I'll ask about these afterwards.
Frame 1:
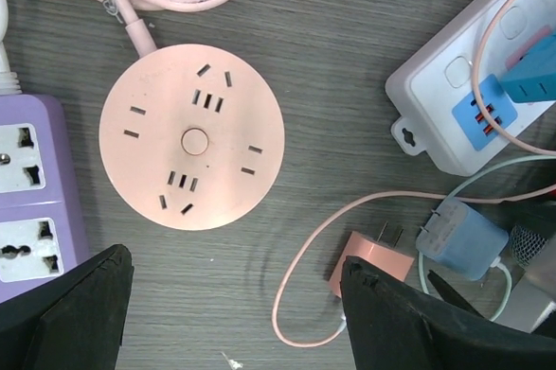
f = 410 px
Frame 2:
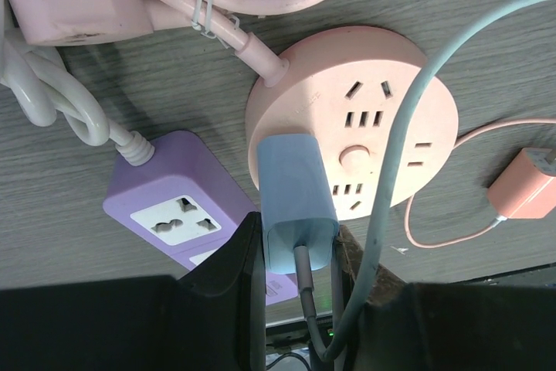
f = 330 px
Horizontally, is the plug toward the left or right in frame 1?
right
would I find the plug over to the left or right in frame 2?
right
